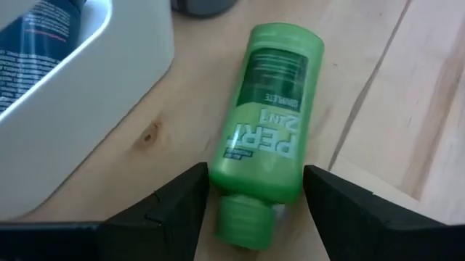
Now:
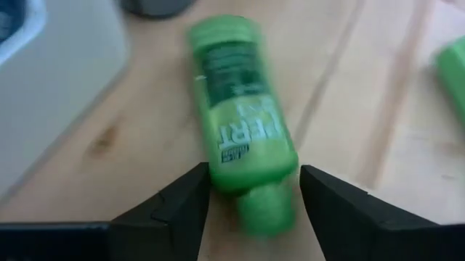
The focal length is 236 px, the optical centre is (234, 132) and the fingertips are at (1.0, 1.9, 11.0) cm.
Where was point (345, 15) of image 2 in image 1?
[391, 17]
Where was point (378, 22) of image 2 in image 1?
[425, 25]
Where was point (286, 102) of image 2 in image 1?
[328, 103]
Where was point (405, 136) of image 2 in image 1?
[453, 147]
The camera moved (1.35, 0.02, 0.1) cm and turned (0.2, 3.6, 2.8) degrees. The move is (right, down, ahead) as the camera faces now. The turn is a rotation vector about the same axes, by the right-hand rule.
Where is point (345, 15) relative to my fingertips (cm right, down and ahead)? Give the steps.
Match in image 1: (391, 17)
Lens distortion: small
With the camera's turn undone = (391, 17) rotated by (-0.2, -3.6, -2.8) degrees = (365, 15)
Shift in x = 365 − 345 = 20 px
Pixels from centre = 365 − 234 = 131 px
Depth = (focal length × move right − pixels from centre × move ahead) / shift = (236 × 1.35 − 131 × 0.1) / 20 = (318.6 − 13.1) / 20 = 305.5 / 20 = 15.3 cm
Right of the camera ≈ 7.3 cm
Down from the camera ≈ -7.7 cm
From the fingertips = (right, down, depth) − fingertips = (7.3, -7.7, 15.3) − (1.0, 1.9, 11.0) = (6.3, -9.6, 4.3) cm
Would closing now pinch that exact spot? no
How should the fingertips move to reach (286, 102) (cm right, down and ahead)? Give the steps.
Match in image 1: (328, 103)
Lens distortion: small
With the camera's turn undone = (328, 103) rotated by (-0.2, -3.6, -2.8) degrees = (310, 100)
Shift in x = 310 − 286 = 24 px
Pixels from centre = 310 − 234 = 76 px
Depth = (focal length × move right − pixels from centre × move ahead) / shift = (236 × 1.35 − 76 × 0.1) / 24 = (318.6 − 7.6) / 24 = 311 / 24 = 13.0 cm
Right of the camera = (x − centre x) × depth / focal length = (286 − 234) × 13.0 / 236 = 2.9 cm
Down from the camera = (y − centre y) × depth / focal length = (102 − 132) × 13.0 / 236 = -1.7 cm
From the fingertips = (right, down, depth) − fingertips = (2.9, -1.7, 13.0) − (1.0, 1.9, 11.0) = (1.9, -3.6, 2.0) cm
Would closing now pinch that exact spot? no
